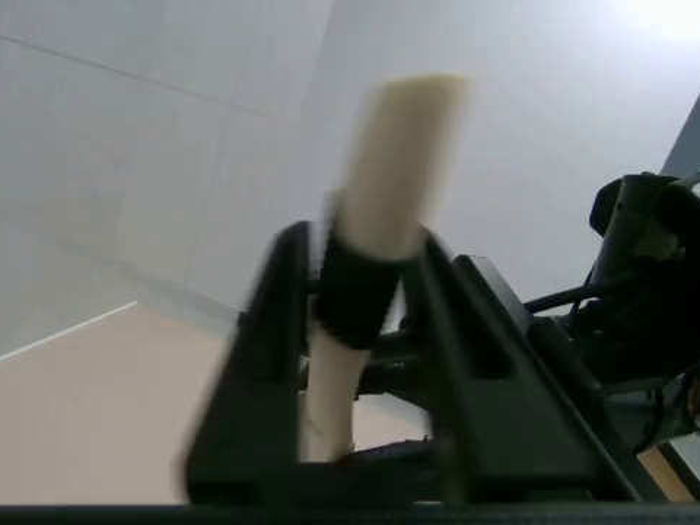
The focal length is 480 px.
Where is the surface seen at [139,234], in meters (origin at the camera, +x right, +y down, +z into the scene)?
(-0.335, -0.046, 0.732)

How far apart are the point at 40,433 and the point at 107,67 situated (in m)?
0.421

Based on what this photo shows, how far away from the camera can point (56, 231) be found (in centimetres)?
56.3

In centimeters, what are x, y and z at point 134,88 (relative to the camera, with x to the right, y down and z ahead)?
(-28.6, -23.2, 61.2)

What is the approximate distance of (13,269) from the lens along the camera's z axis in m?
0.517

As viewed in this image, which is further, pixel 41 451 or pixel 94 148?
pixel 94 148

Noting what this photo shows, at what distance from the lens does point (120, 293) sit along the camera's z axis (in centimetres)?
72.4

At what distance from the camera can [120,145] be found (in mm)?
625

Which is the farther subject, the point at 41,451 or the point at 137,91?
the point at 137,91

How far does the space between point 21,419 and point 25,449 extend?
44 millimetres

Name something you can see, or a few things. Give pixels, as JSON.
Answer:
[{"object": "banded handle", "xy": [397, 161]}]

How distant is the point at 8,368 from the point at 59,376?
53 mm

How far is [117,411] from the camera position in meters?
0.517

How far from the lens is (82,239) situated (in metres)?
0.616

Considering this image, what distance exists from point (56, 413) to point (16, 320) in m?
0.143

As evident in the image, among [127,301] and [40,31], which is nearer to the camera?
[40,31]

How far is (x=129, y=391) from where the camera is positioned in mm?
554

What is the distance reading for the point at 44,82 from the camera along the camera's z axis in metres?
0.480
